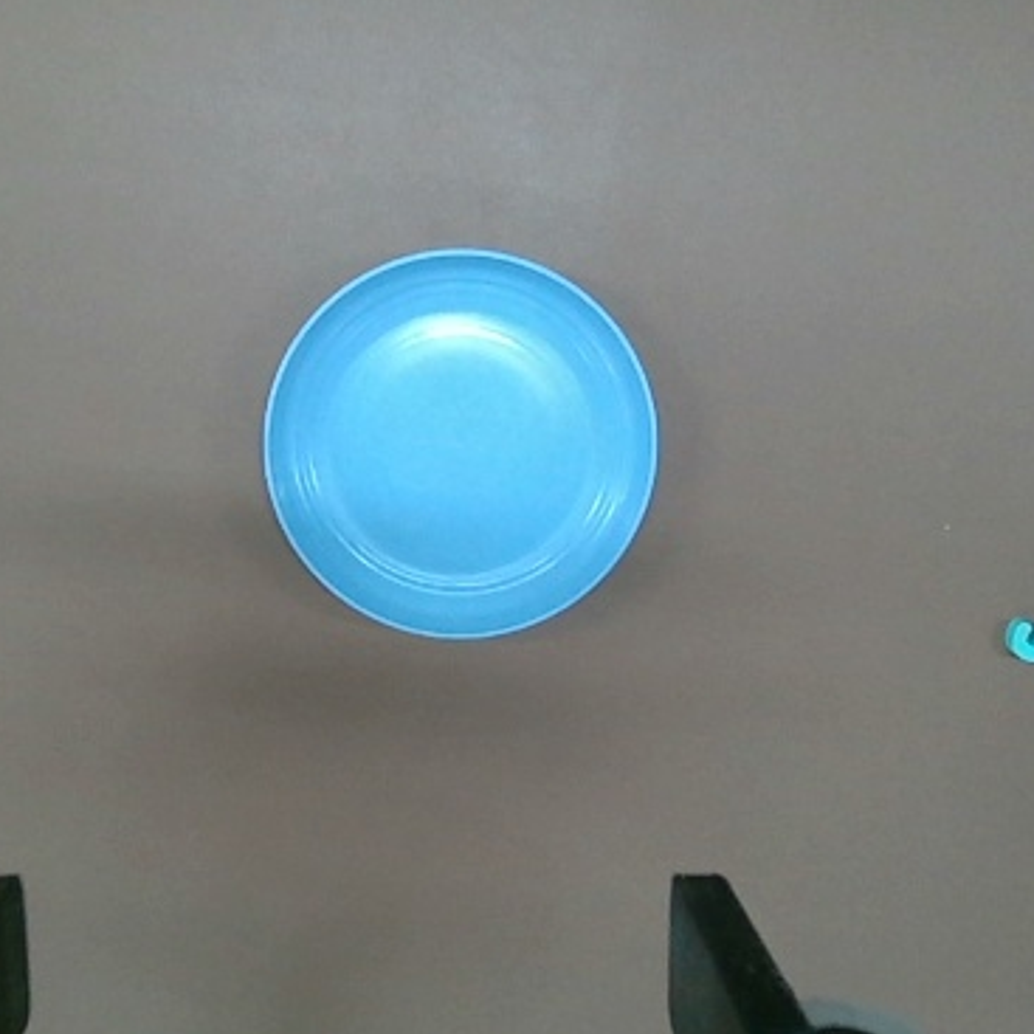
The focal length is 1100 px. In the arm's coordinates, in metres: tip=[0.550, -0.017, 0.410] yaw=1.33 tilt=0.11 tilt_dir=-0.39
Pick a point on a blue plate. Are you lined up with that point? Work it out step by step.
Blue plate: pixel (457, 443)
Going straight down, the gripper lands at: (412, 449)
Offset right in the picture ≈ 0.023 m
Offset up in the picture ≈ 0.003 m
Picture right, in the arm's axes = (cos(yaw), sin(yaw)) = (cos(1.33), sin(1.33)) = (0.238, 0.971)
Picture up, in the arm's axes = (-sin(yaw), cos(yaw)) = (-0.971, 0.238)
Move = offset right * picture right + offset up * picture up = 0.023 * (0.238, 0.971) + 0.003 * (-0.971, 0.238) = (0.003, 0.023) m
New position = tip + move = (0.550, -0.017) + (0.003, 0.023) = (0.553, 0.006) m
Distance to move = sqrt(0.003^2 + 0.023^2) = 0.023 m
Lined up (within 0.02 m)? 0.023 >= 0.02, so no
